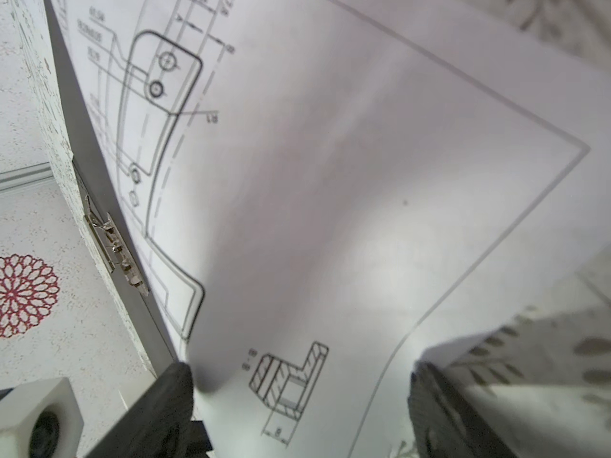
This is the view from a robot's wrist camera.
[INFO] jaw alignment to the drawing sheet at pixel (399, 181) (cm; positive means right and up): (2.5, 5.6)
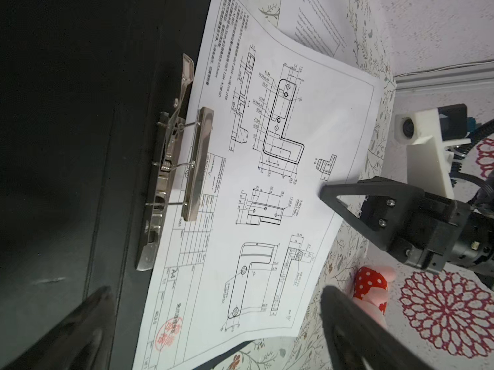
[INFO] jaw alignment to the drawing sheet at pixel (294, 105) (cm; count right and up as positive): (8.0, 4.4)
